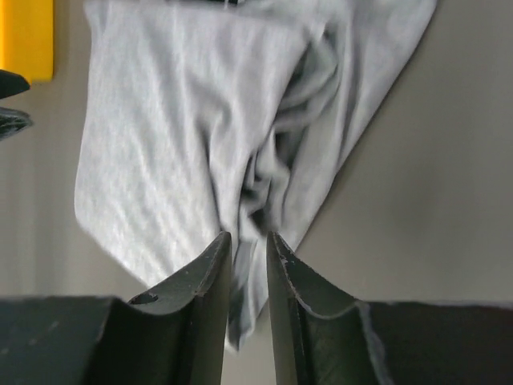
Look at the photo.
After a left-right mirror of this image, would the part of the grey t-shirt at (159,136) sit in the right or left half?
right

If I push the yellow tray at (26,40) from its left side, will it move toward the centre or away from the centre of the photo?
toward the centre

